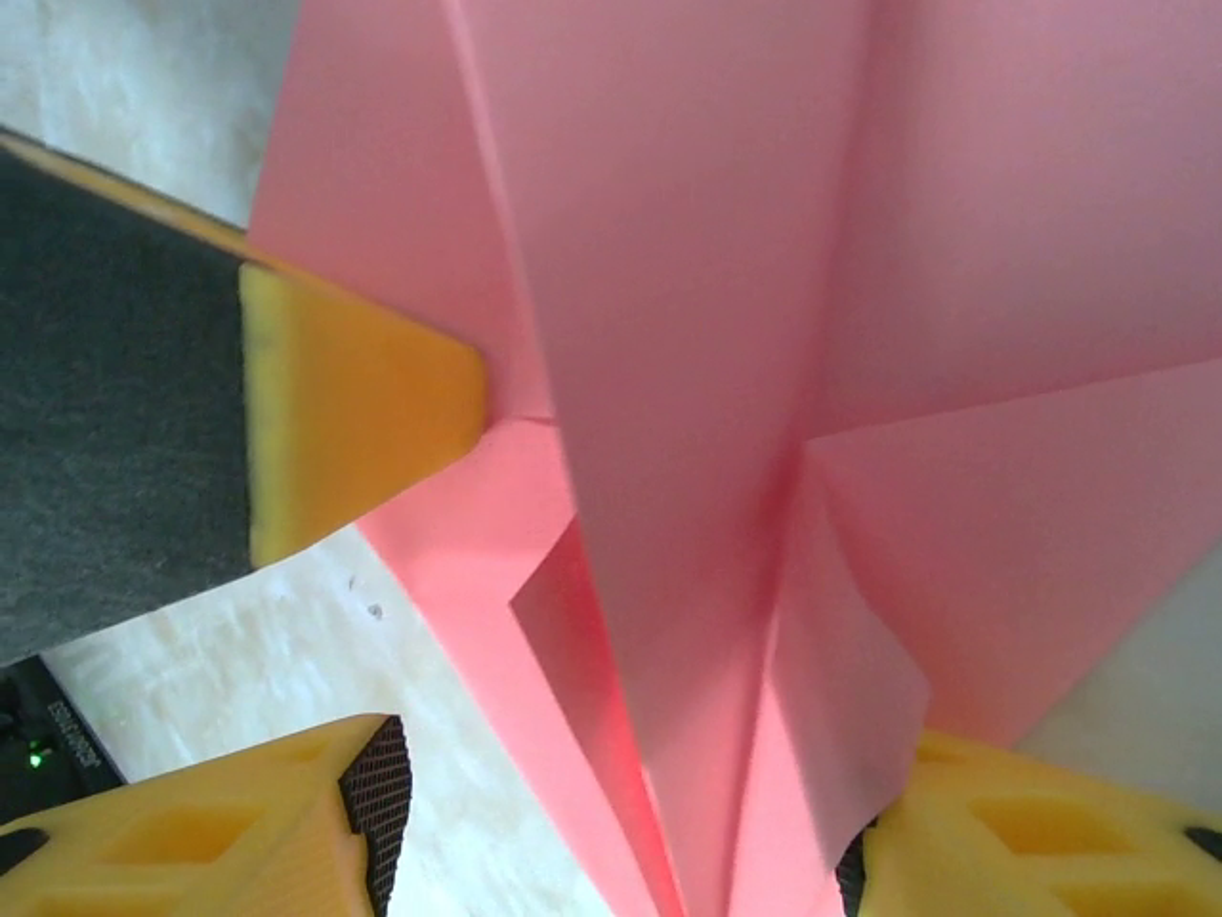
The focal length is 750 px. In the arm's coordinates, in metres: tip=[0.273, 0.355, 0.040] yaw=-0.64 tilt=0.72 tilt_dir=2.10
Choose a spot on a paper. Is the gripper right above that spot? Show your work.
Paper: at (850, 272)
Going straight down, the gripper lands at: (692, 697)
Error right in the image ≈ 0.016 m
Error up in the image ≈ 0.058 m
Image right, in the arm's axes = (cos(yaw), sin(yaw)) = (cos(-0.64), sin(-0.64)) = (0.802, -0.597)
Image up, in the arm's axes = (-sin(yaw), cos(yaw)) = (0.597, 0.802)
Move = error right × image right + error up × image up = 0.016 × (0.802, -0.597) + 0.058 × (0.597, 0.802) = (0.047, 0.037) m
New position = tip + move = (0.273, 0.355) + (0.047, 0.037) = (0.320, 0.392) m
Distance to move = √(0.047² + 0.037²) = 0.060 m
Lined up (within 0.02 m)? 0.060 ≥ 0.02, so no
